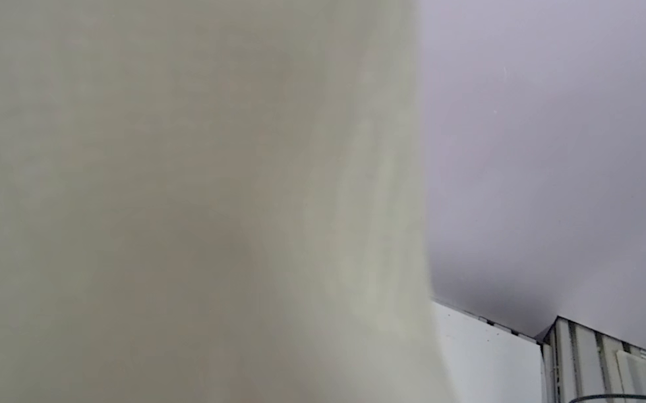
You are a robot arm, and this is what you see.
the spot at pixel x=544, y=210 depth value ... 58 cm.
the spot at pixel x=594, y=138 camera distance ... 53 cm.
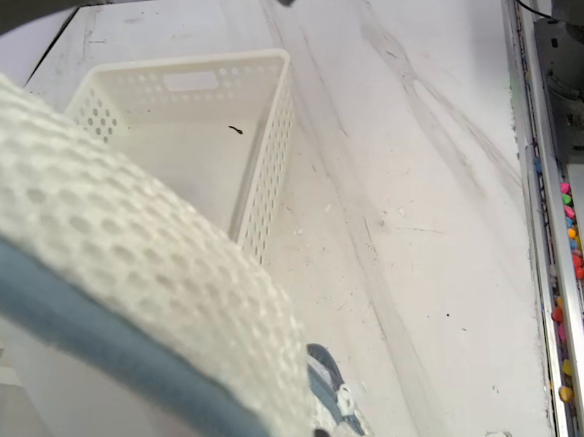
the spot at pixel x=451, y=349 depth value ... 34 cm.
the spot at pixel x=396, y=257 camera distance ... 39 cm.
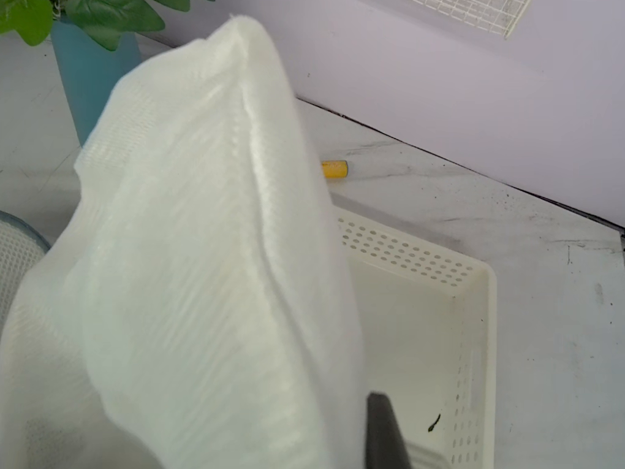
the white basket at x=473, y=327 depth value ... 51 cm.
the spot at pixel x=384, y=467 camera distance ... 8 cm.
